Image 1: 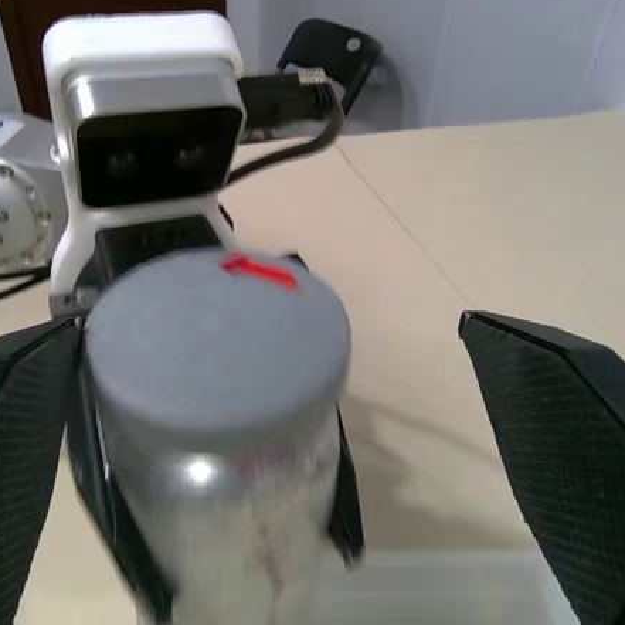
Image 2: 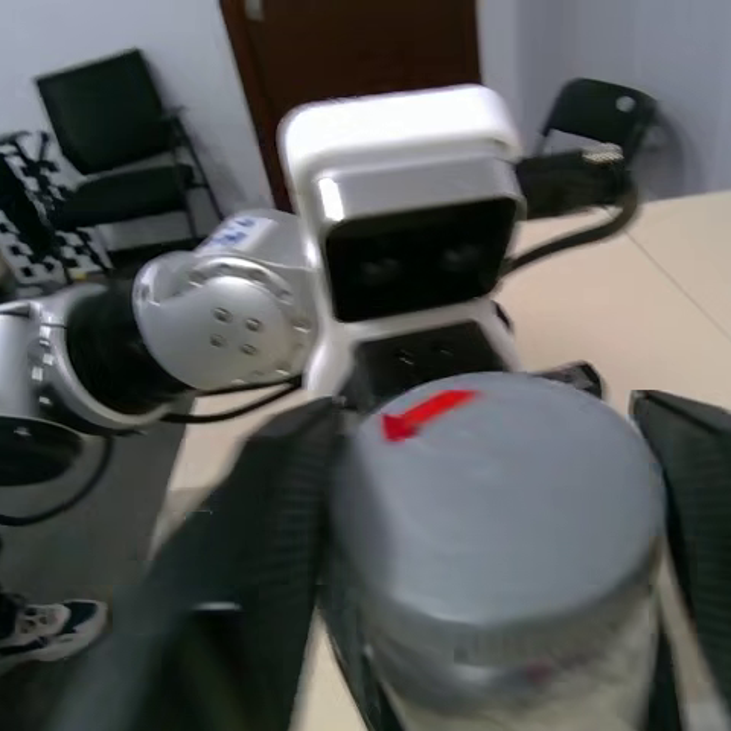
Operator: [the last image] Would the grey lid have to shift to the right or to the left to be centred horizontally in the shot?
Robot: Left
